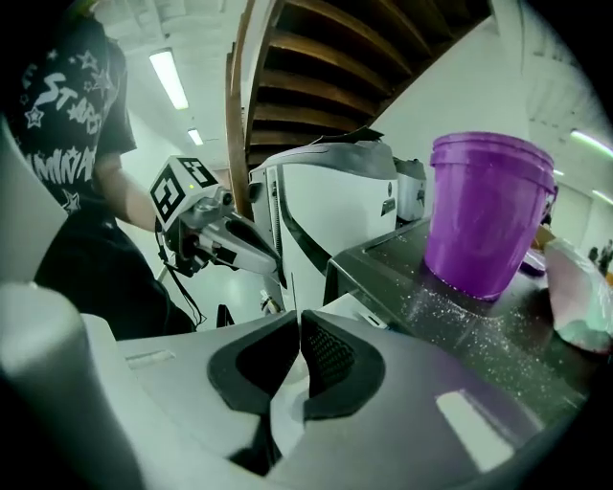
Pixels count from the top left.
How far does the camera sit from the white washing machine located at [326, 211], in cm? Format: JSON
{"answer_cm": 43.1}
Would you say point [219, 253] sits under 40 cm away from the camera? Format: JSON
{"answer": true}
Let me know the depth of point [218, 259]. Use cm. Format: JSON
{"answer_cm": 16.9}
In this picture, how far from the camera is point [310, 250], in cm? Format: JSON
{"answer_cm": 49.9}
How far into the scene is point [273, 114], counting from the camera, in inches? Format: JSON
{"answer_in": 37.3}
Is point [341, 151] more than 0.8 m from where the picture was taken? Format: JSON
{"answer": false}
